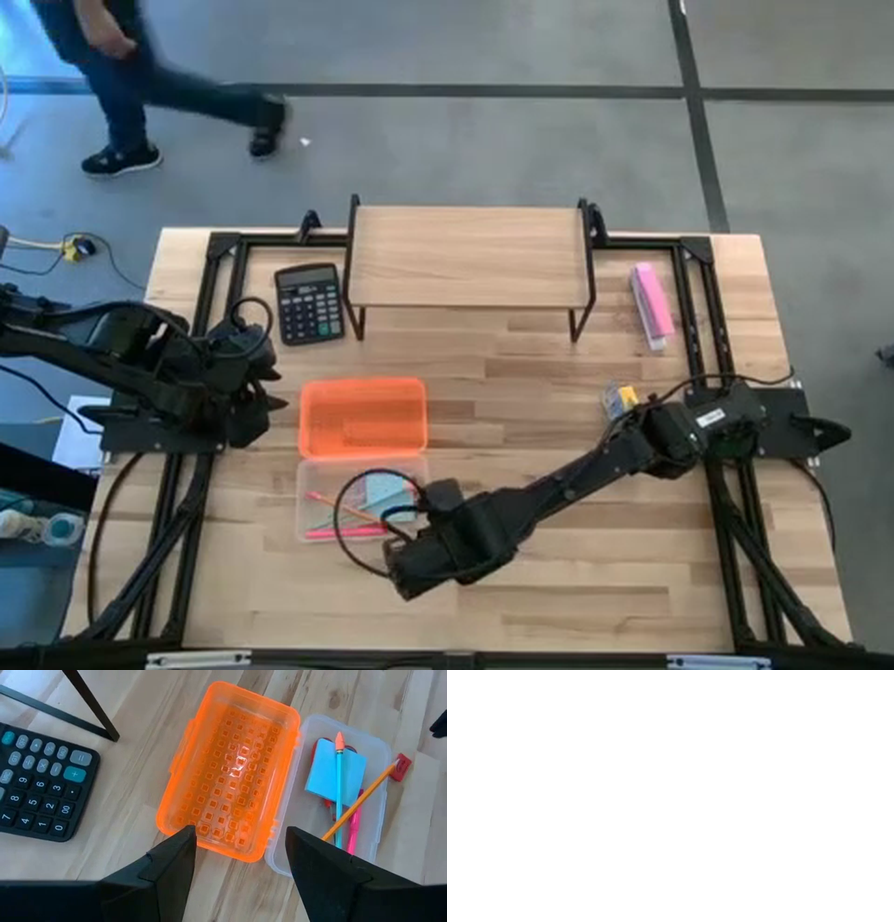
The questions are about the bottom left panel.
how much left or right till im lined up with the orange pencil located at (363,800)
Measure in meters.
I'd say 0.173 m to the right.
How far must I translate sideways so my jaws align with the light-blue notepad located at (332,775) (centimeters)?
Looks like 13.5 cm to the right.
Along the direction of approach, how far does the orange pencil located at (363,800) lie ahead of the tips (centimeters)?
Estimated 18.3 cm.
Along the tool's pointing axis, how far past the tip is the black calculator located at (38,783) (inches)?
I'd say 6.1 in.
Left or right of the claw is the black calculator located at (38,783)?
The answer is left.
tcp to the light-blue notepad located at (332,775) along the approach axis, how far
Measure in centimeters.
Estimated 20.3 cm.
